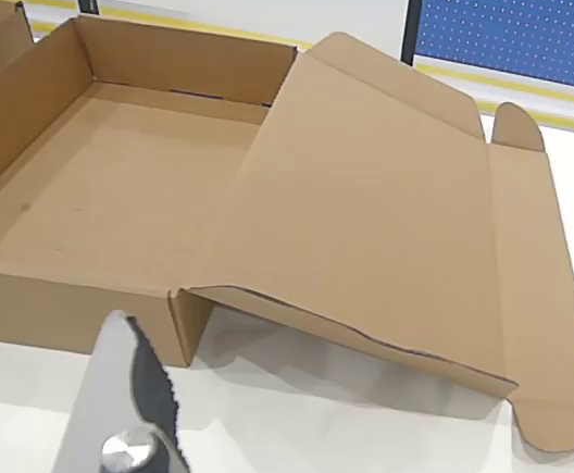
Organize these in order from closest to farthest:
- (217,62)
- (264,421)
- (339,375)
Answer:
(264,421)
(339,375)
(217,62)

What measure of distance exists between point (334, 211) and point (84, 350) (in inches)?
6.98

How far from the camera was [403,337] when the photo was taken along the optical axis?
0.988 feet

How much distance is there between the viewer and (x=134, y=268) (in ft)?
1.298

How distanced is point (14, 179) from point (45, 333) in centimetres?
17.8

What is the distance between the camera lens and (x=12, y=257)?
0.405 meters

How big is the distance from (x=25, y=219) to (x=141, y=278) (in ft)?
0.366

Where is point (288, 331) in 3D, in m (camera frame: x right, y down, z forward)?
(0.002, 0.063, 0.351)

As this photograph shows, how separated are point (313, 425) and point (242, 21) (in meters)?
2.501

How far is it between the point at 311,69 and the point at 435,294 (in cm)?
25.8

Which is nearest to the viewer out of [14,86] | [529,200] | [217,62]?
[529,200]

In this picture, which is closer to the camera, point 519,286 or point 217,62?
point 519,286

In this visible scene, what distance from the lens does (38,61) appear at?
20.14 inches

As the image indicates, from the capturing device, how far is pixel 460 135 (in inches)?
19.49

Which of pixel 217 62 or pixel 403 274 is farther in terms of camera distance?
pixel 217 62

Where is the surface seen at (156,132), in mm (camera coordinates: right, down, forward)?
(-115, -94, 523)

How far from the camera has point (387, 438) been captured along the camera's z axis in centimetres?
29.0

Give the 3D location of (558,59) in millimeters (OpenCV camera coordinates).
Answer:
(1184, -800, 2167)

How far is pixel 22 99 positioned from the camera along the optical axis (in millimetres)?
493

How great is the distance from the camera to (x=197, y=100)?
56.6cm

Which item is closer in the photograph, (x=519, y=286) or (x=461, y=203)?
(x=519, y=286)

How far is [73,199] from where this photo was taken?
0.451 metres

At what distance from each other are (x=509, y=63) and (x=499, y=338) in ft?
7.465
